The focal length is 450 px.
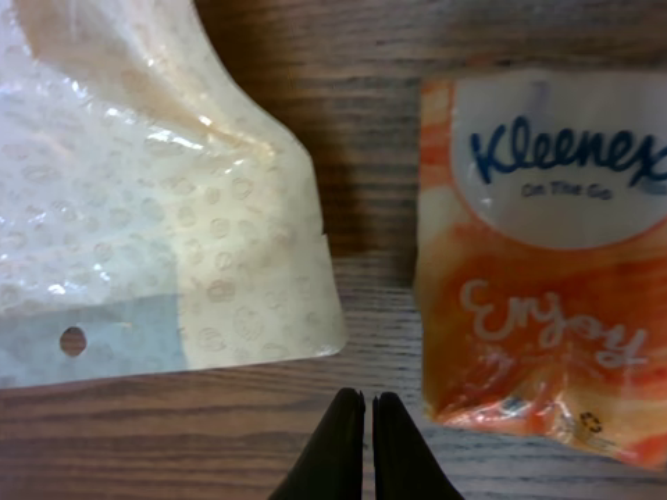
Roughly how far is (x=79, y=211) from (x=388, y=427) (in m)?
0.10

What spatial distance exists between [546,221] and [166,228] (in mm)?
88

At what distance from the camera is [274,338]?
0.343ft

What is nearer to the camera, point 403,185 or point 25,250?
point 403,185

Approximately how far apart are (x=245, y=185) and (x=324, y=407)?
0.07 m

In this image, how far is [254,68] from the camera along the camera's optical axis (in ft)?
0.35

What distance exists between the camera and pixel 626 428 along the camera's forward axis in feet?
0.26

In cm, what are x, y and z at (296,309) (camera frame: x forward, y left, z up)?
(10.1, 0.8, -1.3)

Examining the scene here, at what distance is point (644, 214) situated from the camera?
0.06 meters

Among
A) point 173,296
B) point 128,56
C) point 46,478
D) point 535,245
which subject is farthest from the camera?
point 46,478

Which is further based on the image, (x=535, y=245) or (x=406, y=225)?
(x=406, y=225)

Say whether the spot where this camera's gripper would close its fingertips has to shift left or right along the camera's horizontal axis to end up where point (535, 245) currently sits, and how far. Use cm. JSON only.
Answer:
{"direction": "right", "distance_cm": 2.5}

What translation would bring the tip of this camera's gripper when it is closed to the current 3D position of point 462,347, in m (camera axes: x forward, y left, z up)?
(-0.010, -0.017, 0.016)

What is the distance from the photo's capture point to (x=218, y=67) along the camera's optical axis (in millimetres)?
86

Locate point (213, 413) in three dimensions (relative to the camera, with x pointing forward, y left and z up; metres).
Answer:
(0.157, 0.040, -0.056)

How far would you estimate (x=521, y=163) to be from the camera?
0.221 ft

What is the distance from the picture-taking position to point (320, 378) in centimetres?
13.5

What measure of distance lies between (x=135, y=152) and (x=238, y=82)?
2.8 centimetres

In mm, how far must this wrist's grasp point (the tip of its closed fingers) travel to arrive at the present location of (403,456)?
31

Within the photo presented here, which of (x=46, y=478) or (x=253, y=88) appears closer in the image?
(x=253, y=88)

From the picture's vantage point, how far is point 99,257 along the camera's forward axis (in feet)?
0.41

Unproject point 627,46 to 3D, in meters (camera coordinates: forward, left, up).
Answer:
(0.080, -0.055, 0.038)

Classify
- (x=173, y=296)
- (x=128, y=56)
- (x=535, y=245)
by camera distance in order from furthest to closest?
(x=173, y=296)
(x=128, y=56)
(x=535, y=245)

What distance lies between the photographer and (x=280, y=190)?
0.10 metres

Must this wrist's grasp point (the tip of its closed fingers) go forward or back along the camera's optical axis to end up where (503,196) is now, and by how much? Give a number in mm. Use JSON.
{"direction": "back", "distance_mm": 25}

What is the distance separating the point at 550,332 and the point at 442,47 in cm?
6.0

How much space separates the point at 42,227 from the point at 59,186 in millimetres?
17
